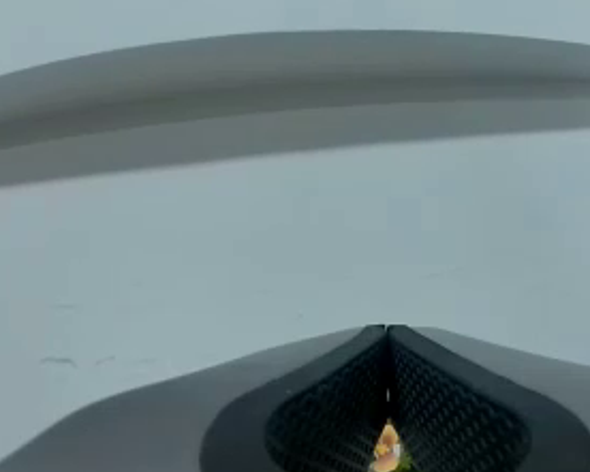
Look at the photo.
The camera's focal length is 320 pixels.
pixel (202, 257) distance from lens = 23.3 in
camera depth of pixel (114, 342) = 22.9 in
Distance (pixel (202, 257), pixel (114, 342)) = 8.9 in
